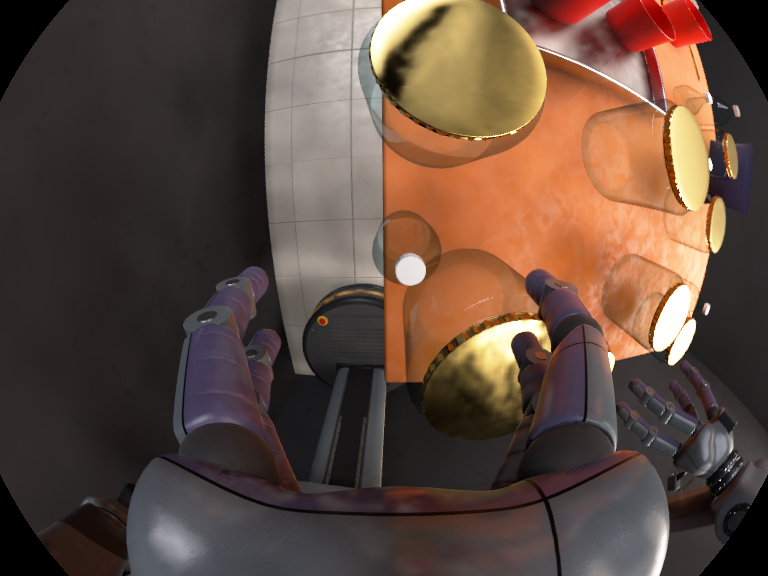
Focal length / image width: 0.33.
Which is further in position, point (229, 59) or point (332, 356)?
point (332, 356)

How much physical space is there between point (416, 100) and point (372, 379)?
3.577ft

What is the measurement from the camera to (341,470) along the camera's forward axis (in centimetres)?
68.0

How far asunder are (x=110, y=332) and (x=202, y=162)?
2.025 ft

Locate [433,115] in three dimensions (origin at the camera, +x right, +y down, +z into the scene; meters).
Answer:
(0.050, -0.175, 0.217)

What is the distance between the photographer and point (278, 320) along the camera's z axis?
54.01 inches

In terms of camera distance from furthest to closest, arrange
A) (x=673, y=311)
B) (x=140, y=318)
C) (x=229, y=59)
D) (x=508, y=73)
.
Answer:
(x=229, y=59) > (x=140, y=318) > (x=673, y=311) > (x=508, y=73)

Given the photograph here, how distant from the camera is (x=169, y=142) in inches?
18.94

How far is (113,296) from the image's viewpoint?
365 millimetres

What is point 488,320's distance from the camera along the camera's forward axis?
0.271 meters

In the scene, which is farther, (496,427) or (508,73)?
(496,427)

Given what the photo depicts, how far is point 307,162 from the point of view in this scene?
1107 millimetres

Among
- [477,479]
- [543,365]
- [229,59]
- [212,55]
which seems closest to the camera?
[543,365]

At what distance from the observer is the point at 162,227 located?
527mm

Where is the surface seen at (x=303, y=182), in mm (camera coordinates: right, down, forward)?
(-394, -516, 1144)

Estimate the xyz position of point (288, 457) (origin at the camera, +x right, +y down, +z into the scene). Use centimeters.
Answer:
(-45.8, 81.2, 98.8)

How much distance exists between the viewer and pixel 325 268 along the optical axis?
130.7 centimetres

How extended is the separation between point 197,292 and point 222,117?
0.670m

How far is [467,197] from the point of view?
17.73 inches

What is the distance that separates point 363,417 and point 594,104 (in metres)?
1.218

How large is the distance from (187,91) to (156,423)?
39.74 inches

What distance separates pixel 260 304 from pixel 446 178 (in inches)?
41.86

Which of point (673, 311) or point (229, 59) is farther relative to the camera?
point (229, 59)
